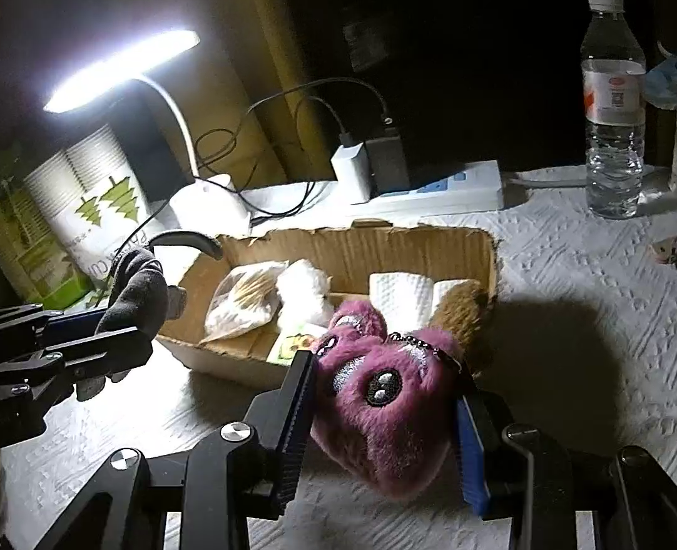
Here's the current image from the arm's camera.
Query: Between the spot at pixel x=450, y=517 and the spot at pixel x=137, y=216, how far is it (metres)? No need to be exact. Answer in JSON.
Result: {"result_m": 0.49}
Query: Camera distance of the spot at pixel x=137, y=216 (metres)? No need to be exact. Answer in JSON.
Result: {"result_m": 0.47}
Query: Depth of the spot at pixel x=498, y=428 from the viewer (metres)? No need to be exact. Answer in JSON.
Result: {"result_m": 0.08}
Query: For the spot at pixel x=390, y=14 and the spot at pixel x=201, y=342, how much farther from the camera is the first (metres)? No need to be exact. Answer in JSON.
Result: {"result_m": 0.16}
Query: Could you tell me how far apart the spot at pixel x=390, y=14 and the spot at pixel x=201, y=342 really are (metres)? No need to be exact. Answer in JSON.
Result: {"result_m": 0.53}
